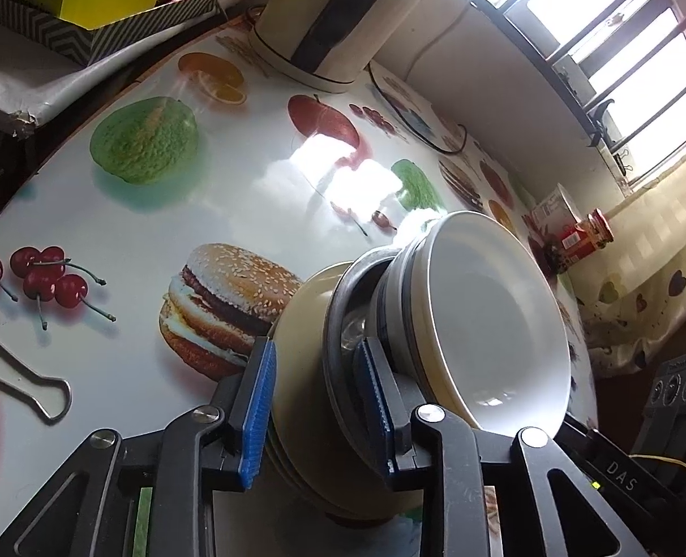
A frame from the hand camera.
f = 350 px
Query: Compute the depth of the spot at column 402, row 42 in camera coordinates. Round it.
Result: About 50 centimetres
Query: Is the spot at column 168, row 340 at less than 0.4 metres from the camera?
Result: Yes
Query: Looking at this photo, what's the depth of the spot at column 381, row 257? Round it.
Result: About 16 centimetres
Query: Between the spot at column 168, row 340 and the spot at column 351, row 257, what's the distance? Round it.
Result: About 14 centimetres
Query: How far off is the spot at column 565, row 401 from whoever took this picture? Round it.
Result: About 13 centimetres
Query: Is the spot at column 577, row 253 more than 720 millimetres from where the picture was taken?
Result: No
